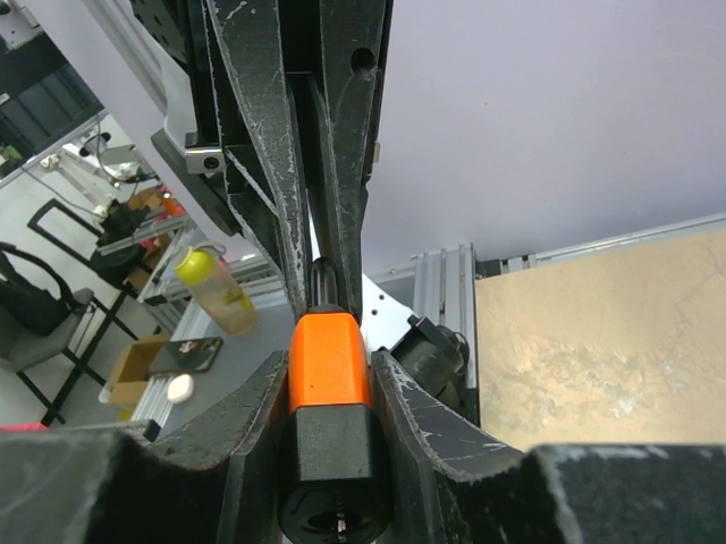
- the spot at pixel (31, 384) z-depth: 2248 mm
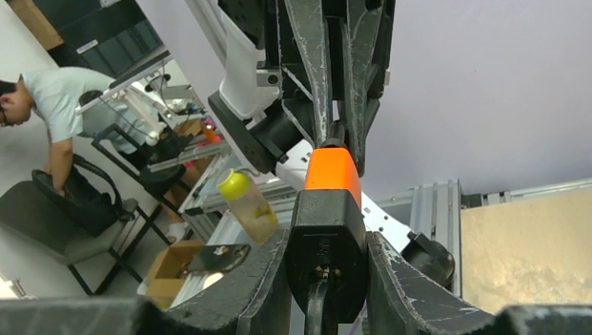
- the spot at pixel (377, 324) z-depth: 96 mm
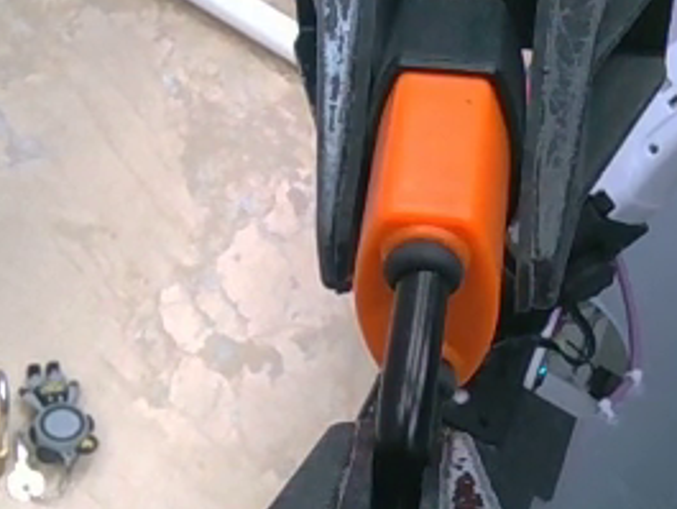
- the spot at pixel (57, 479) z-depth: 566 mm
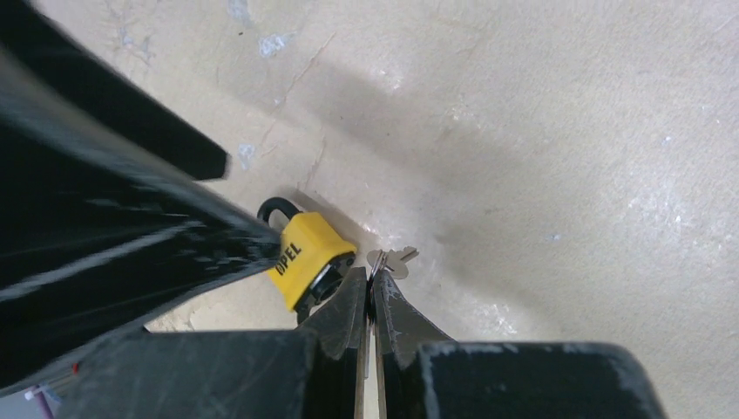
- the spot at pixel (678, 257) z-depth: 155 mm
